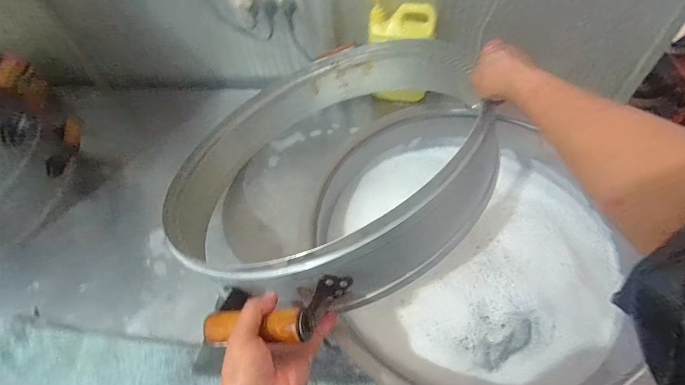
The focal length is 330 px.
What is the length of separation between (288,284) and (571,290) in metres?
0.390

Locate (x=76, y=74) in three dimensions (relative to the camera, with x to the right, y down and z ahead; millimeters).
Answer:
(-787, -347, 972)

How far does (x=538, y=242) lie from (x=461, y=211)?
19.6 centimetres

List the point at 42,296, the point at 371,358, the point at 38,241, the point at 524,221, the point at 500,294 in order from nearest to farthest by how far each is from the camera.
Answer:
the point at 371,358
the point at 500,294
the point at 524,221
the point at 42,296
the point at 38,241

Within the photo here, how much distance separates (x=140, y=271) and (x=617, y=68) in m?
1.115

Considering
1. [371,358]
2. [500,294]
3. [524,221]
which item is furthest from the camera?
[524,221]

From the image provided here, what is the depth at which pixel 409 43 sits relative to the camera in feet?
2.099

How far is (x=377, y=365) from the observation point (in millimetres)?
375

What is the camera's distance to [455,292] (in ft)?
1.556

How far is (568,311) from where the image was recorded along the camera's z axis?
17.51 inches

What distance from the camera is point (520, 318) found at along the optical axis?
0.445m

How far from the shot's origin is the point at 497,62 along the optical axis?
0.373 m

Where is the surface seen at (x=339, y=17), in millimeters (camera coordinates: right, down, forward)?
(-7, -404, 761)

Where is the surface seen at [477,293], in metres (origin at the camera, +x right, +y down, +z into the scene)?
(0.193, 0.145, 0.470)

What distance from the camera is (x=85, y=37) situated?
969 millimetres

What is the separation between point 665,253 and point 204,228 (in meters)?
0.622

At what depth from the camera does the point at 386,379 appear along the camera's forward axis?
14.32 inches

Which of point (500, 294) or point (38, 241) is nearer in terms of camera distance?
point (500, 294)

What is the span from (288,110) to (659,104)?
6.094 feet

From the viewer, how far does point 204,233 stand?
61.8 centimetres

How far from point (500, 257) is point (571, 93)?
0.281 meters

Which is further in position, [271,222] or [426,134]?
[271,222]
